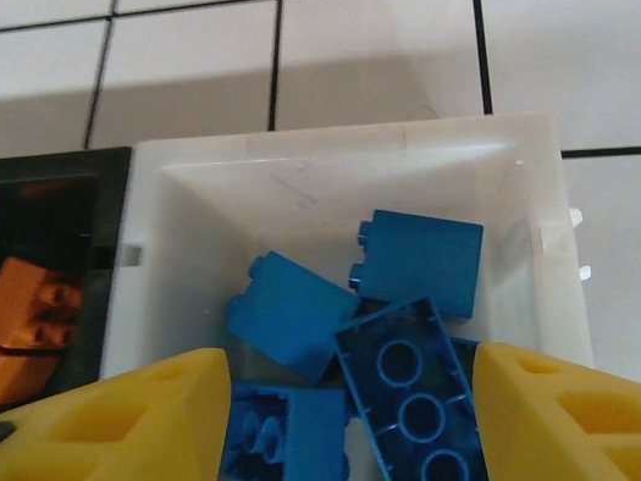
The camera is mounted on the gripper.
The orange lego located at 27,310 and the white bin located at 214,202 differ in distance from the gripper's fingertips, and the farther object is the orange lego.
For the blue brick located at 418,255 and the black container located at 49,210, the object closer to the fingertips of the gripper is the blue brick.
